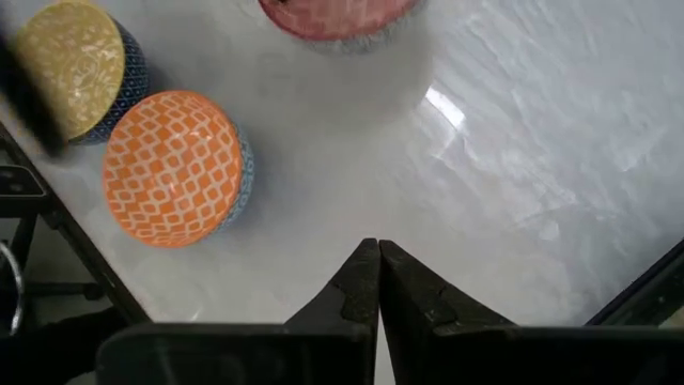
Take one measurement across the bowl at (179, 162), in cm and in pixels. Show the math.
Physical size ~ 12.0 cm
Edge pixels: (106, 198), (245, 137)
Size in pixels = sqrt((245 - 106)**2 + (198 - 137)**2) = 152 px
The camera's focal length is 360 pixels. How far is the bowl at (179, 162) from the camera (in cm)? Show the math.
Depth = focal length * physical size / size in pixels = 360 * 12.0 / 152 = 28.4 cm
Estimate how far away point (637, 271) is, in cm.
24.4
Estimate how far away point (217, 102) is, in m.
0.32
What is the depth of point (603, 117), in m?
0.25
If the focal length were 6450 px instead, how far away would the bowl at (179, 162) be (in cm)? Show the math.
Depth = focal length * physical size / size in pixels = 6450 * 12.0 / 152 = 509.2 cm
